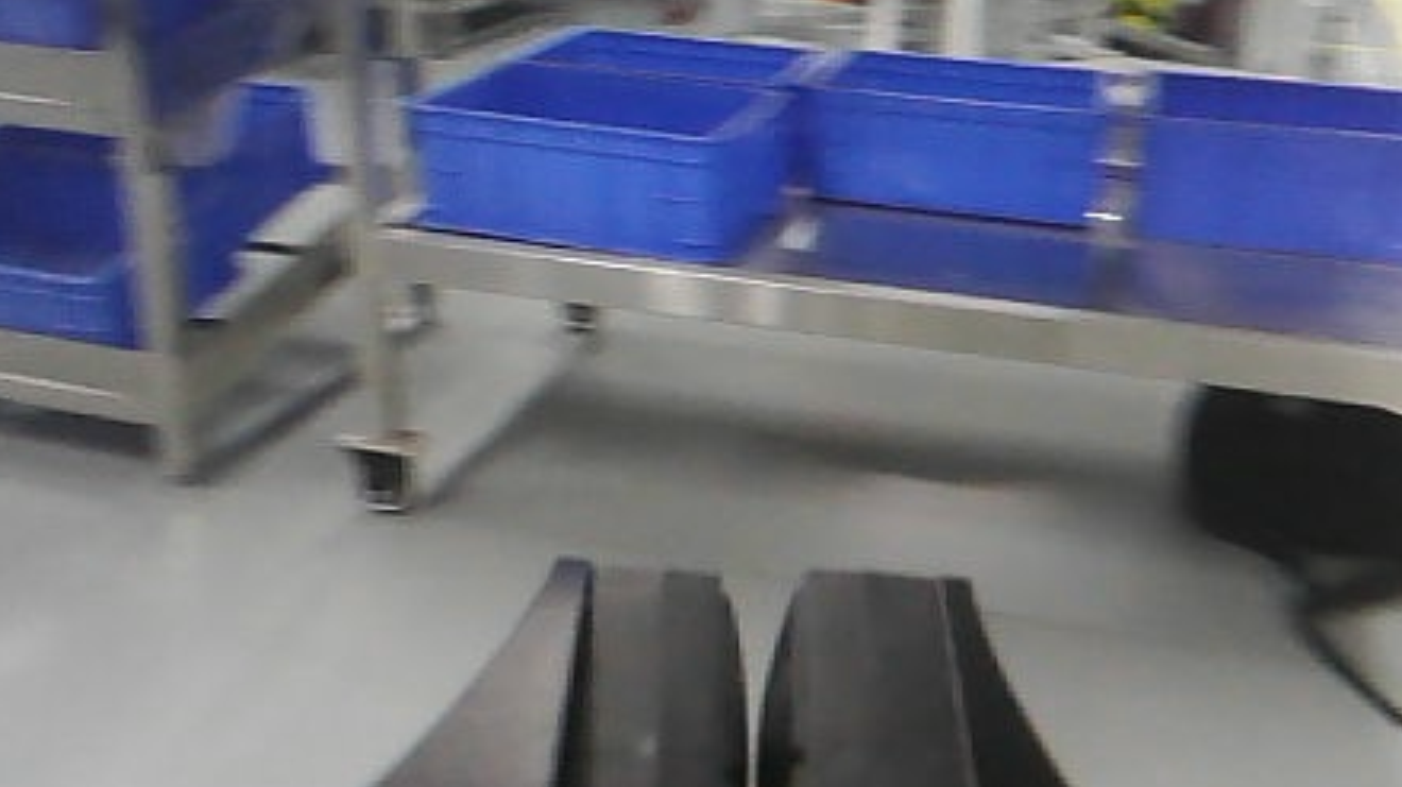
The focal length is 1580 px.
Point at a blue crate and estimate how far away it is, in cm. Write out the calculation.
Pixel: (540, 154)
Opposite edges: (415, 137), (782, 182)
Size in pixels = sqrt((782 - 415)**2 + (182 - 137)**2) = 370 px
Actual size ~ 47.4 cm
Distance = focal length * actual size / size in pixels = 1580 * 47.4 / 370 = 202.4 cm
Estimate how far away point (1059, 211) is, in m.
2.069
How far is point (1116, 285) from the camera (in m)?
1.867
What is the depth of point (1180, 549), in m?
2.051
